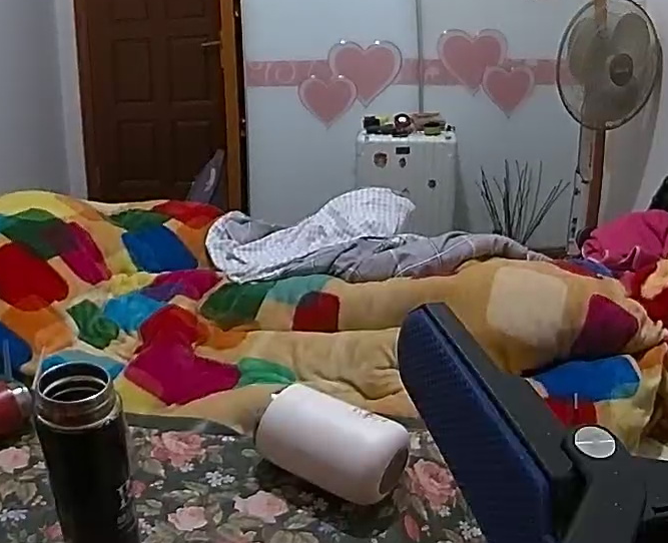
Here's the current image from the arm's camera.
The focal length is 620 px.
> Tell me the distance between the camera and point (501,415).
Its depth is about 0.110 meters.
> please estimate depth for point (76,310)
Estimated at 1.032 meters.
> what is distance between point (175,47) and point (243,355)
Best guess: 2.307 meters.
> camera distance: point (89,70) less than point (243,355)? Yes or no?
No
